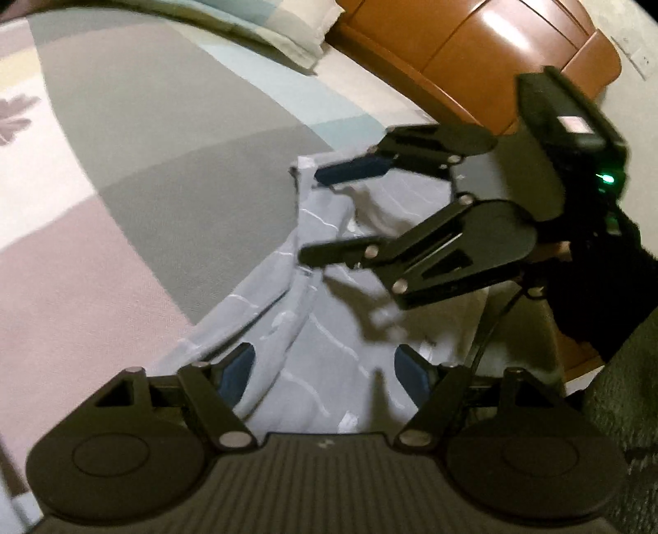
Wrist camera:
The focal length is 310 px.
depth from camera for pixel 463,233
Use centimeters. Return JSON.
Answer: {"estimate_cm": 15.3}
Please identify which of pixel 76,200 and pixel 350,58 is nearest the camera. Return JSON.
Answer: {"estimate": "pixel 76,200"}
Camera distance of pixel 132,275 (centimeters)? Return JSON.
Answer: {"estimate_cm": 14.9}
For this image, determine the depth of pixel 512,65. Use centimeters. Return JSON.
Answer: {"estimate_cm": 51.0}
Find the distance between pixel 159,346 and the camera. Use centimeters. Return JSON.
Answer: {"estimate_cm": 13.5}
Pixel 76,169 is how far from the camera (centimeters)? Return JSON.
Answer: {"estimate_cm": 15.7}
